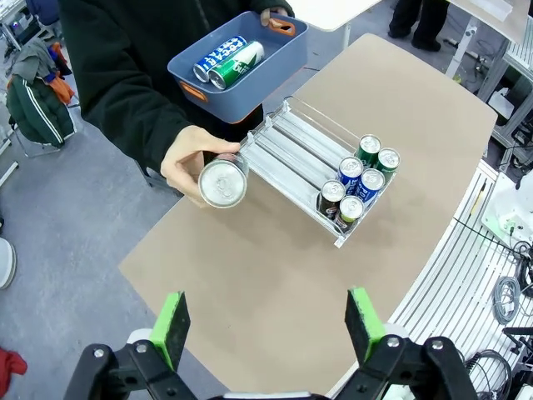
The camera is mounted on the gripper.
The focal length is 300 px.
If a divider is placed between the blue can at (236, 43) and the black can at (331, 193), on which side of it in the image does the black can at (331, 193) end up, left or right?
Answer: Right
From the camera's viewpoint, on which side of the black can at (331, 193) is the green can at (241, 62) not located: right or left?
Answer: Right
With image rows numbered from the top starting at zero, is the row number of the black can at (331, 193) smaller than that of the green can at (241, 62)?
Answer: No
